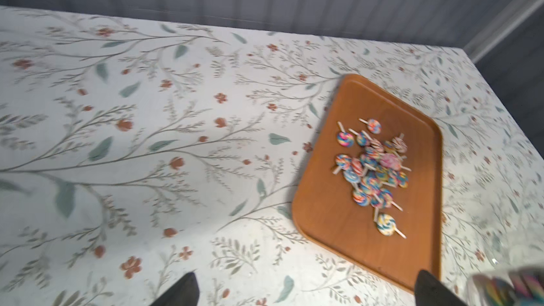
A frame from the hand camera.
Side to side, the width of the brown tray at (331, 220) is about 222 millimetres.
